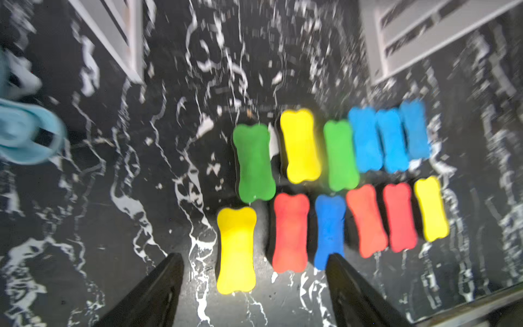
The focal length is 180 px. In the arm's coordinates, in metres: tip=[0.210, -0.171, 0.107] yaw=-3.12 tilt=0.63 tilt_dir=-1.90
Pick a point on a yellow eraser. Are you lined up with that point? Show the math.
Yellow eraser: pixel (237, 221)
Where the gripper would land if lowered vertically: (235, 228)
Gap right in the picture: about 0.001 m
Gap up in the picture: about 0.005 m
Picture right, in the arm's axes = (cos(yaw), sin(yaw)) = (cos(-3.12), sin(-3.12)) = (-1.000, -0.022)
Picture up, in the arm's axes = (-sin(yaw), cos(yaw)) = (0.022, -1.000)
Move = gap right * picture right + gap up * picture up = 0.001 * (-1.000, -0.022) + 0.005 * (0.022, -1.000) = (-0.001, -0.005) m
New position = tip + move = (0.210, -0.171) + (-0.001, -0.005) = (0.209, -0.176) m
Distance to move = sqrt((-0.001)^2 + (-0.005)^2) = 0.005 m
Lined up (within 0.02 m)? 0.005 < 0.02, so yes
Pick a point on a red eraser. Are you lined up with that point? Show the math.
Red eraser: pixel (291, 207)
Where the gripper would land if lowered vertically: (235, 228)
Gap right in the picture: about 0.056 m
Gap up in the picture: about 0.016 m
Picture right, in the arm's axes = (cos(yaw), sin(yaw)) = (cos(-3.12), sin(-3.12)) = (-1.000, -0.022)
Picture up, in the arm's axes = (-sin(yaw), cos(yaw)) = (0.022, -1.000)
Move = gap right * picture right + gap up * picture up = 0.056 * (-1.000, -0.022) + 0.016 * (0.022, -1.000) = (-0.056, -0.017) m
New position = tip + move = (0.210, -0.171) + (-0.056, -0.017) = (0.154, -0.188) m
Distance to move = sqrt((-0.056)^2 + (-0.017)^2) = 0.059 m
Lined up (within 0.02 m)? 0.059 >= 0.02, so no
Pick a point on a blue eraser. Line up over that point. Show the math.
Blue eraser: pixel (329, 206)
Where the gripper would land if lowered vertically: (235, 228)
Gap right in the picture: about 0.099 m
Gap up in the picture: about 0.016 m
Picture right, in the arm's axes = (cos(yaw), sin(yaw)) = (cos(-3.12), sin(-3.12)) = (-1.000, -0.022)
Picture up, in the arm's axes = (-sin(yaw), cos(yaw)) = (0.022, -1.000)
Move = gap right * picture right + gap up * picture up = 0.099 * (-1.000, -0.022) + 0.016 * (0.022, -1.000) = (-0.099, -0.018) m
New position = tip + move = (0.210, -0.171) + (-0.099, -0.018) = (0.111, -0.189) m
Distance to move = sqrt((-0.099)^2 + (-0.018)^2) = 0.101 m
Lined up to begin with (within 0.02 m)? 0.101 >= 0.02, so no
